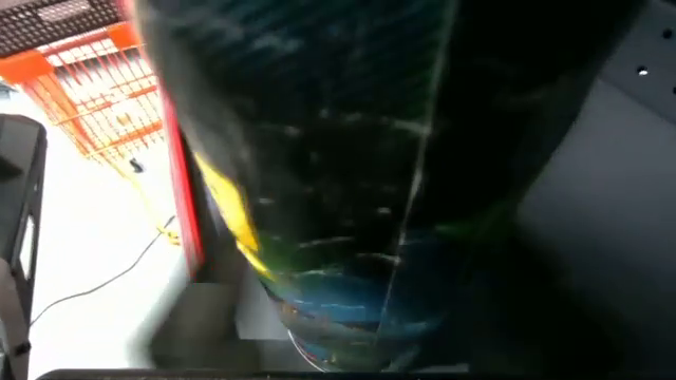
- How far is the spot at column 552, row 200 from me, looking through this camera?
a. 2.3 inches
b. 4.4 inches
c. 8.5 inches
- c
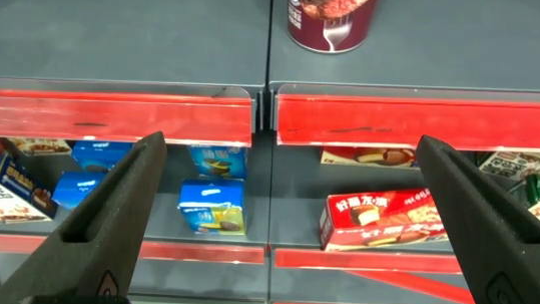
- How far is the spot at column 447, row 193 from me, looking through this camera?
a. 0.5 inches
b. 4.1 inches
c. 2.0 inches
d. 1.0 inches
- b
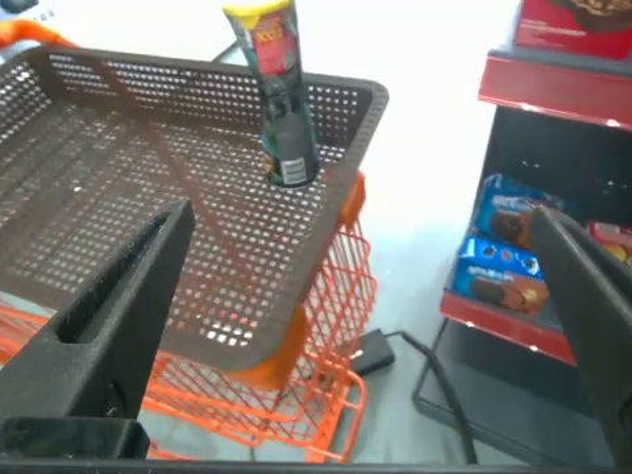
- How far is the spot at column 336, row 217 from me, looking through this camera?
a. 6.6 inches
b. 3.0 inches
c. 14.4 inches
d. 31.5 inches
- c
